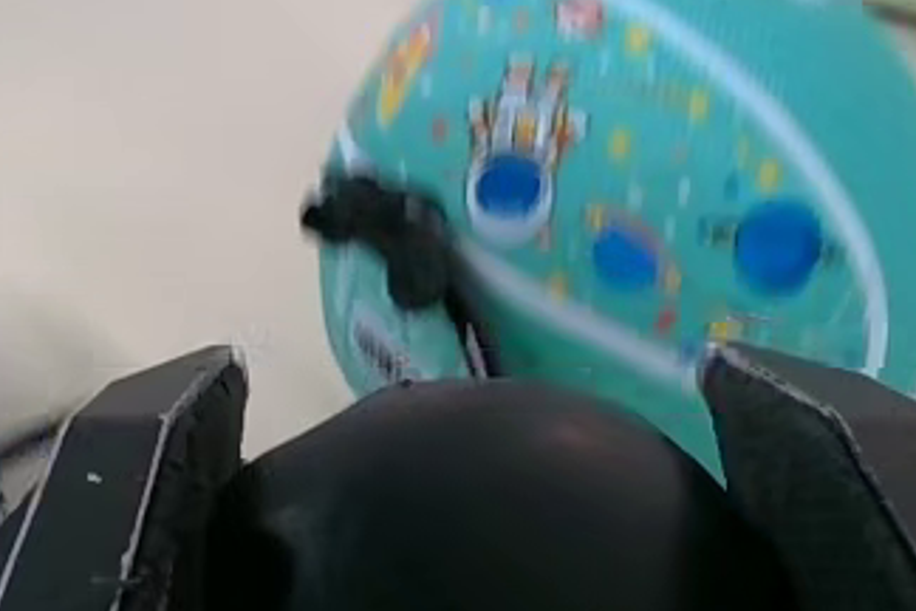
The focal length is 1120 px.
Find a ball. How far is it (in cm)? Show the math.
Pixel: (668, 137)
Endpoints: (498, 358), (873, 17)
Span in pixels = sqrt((873 - 498)**2 + (358 - 17)**2) = 507 px
Real span ~ 12.3 cm
Distance from the camera = focal length * real span / span in pixels = 1120 * 12.3 / 507 = 27.2 cm
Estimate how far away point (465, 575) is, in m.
0.07
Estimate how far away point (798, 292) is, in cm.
25.0
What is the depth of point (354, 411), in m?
0.09
